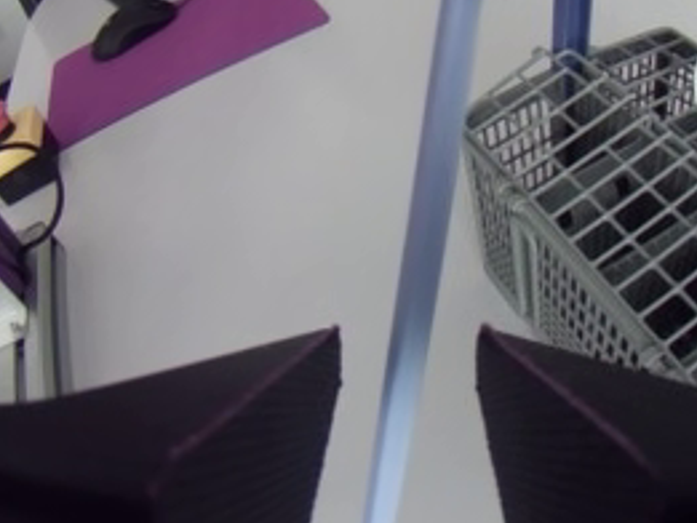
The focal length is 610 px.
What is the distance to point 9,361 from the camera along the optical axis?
37.5 centimetres

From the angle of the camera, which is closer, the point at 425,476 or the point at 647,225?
the point at 647,225

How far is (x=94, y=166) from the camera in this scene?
56.2cm

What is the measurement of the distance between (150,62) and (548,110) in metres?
0.53

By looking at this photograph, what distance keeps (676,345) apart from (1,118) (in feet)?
1.94

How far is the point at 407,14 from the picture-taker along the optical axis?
1.936 feet

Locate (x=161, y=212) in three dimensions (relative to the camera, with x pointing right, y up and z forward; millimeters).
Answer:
(-156, 38, 490)

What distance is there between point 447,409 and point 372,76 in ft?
1.08

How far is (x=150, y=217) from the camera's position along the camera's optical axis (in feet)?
1.61

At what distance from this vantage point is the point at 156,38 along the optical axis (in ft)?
2.30

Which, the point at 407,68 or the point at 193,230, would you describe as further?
the point at 407,68

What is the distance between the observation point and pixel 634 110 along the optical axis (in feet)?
0.83

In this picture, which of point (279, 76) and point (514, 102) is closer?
point (514, 102)

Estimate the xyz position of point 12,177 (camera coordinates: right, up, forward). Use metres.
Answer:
(-0.340, 0.073, 0.540)

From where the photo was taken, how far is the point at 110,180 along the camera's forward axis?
542 mm

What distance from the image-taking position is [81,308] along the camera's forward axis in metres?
0.45

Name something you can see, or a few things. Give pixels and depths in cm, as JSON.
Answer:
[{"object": "basket", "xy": [658, 268], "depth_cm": 20.4}]

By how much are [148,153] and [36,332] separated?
22.7 centimetres
